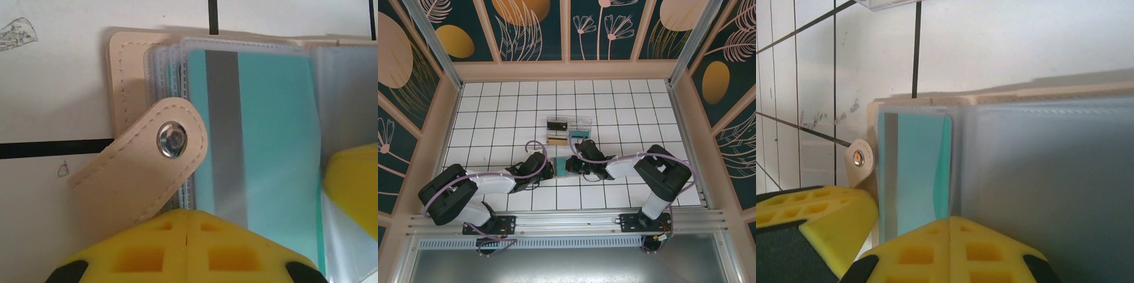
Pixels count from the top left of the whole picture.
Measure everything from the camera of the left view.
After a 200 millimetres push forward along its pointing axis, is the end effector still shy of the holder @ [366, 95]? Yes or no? no
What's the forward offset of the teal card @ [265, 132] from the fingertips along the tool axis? around 26 millimetres
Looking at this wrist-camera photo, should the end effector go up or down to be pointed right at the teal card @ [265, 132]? up
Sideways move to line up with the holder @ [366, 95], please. 82 millimetres to the right
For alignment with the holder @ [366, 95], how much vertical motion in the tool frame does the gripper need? 14 millimetres up
